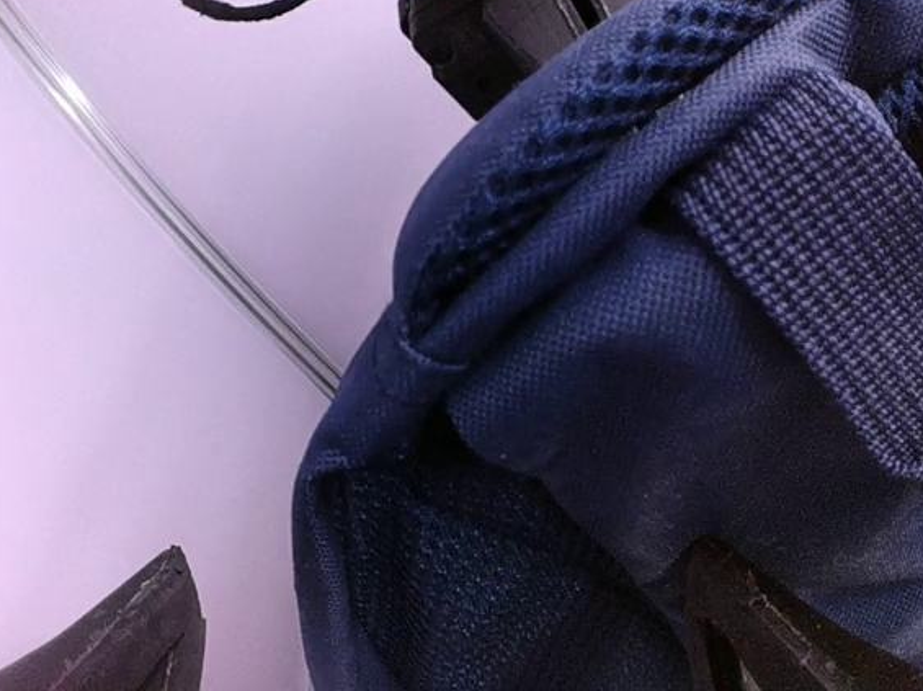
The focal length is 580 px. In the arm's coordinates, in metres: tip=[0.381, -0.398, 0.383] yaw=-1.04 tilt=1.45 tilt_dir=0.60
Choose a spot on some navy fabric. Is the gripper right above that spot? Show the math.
Navy fabric: at (667, 330)
Where the gripper would land: (441, 585)
Offset right in the image ≈ 0.053 m
Offset up in the image ≈ 0.007 m
Image right, in the arm's axes = (cos(yaw), sin(yaw)) = (cos(-1.04), sin(-1.04)) = (0.506, -0.862)
Image up, in the arm's axes = (-sin(yaw), cos(yaw)) = (0.862, 0.506)
Move = offset right × image right + offset up × image up = 0.053 × (0.506, -0.862) + 0.007 × (0.862, 0.506) = (0.033, -0.042) m
New position = tip + move = (0.381, -0.398) + (0.033, -0.042) = (0.414, -0.440) m
Length of the move = √(0.033² + (-0.042)²) = 0.053 m
Lined up (within 0.02 m)? 0.053 ≥ 0.02, so no
